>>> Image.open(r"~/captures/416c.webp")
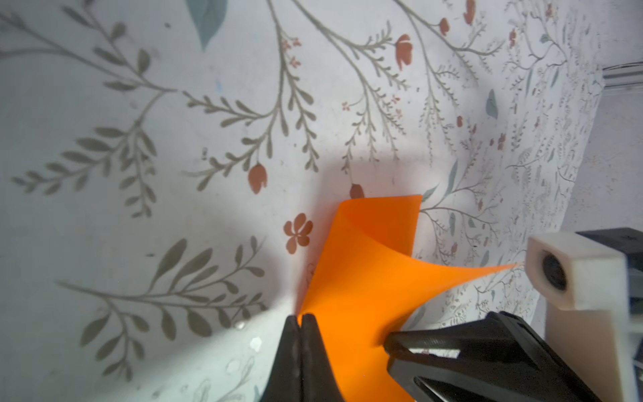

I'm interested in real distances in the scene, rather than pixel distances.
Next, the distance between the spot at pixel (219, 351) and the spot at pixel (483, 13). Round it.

Around 25 centimeters.

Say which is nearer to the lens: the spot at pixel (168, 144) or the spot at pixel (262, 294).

The spot at pixel (168, 144).

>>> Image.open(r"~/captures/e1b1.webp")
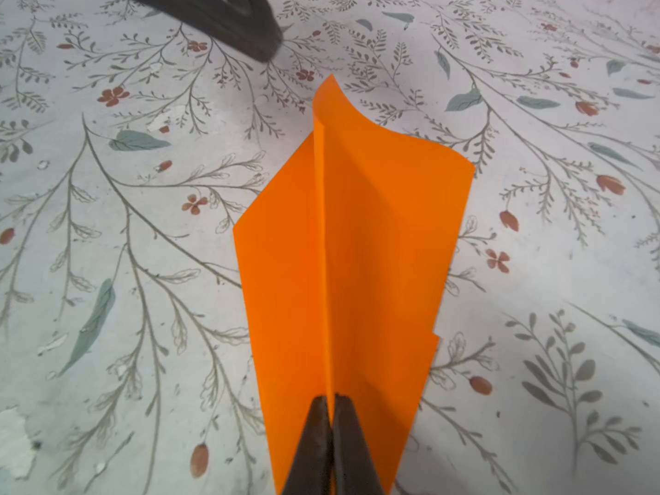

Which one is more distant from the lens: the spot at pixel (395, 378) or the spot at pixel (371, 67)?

The spot at pixel (371, 67).

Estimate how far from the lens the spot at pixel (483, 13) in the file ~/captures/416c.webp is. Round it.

Around 16 centimeters.

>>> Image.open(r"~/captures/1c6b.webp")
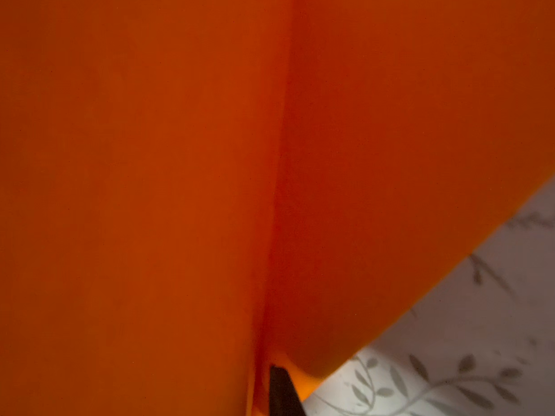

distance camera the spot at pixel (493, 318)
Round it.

Around 7 centimeters.

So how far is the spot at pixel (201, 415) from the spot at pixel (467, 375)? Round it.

Around 6 centimeters.

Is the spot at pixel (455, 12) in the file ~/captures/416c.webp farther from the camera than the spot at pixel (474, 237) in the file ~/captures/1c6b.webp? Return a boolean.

True

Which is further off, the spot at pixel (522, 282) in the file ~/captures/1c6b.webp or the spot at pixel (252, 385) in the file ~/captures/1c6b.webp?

The spot at pixel (252, 385) in the file ~/captures/1c6b.webp.

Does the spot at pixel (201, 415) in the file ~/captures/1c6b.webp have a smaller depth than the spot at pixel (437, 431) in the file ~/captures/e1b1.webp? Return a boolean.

True

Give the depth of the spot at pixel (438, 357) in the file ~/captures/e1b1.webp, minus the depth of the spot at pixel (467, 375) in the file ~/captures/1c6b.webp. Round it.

5 centimeters.

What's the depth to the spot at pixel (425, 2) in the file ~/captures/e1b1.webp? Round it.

Around 30 centimeters.

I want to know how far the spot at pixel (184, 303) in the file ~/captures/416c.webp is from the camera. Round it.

Around 8 centimeters.

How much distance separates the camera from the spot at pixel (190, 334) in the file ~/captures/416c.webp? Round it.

Around 8 centimeters.

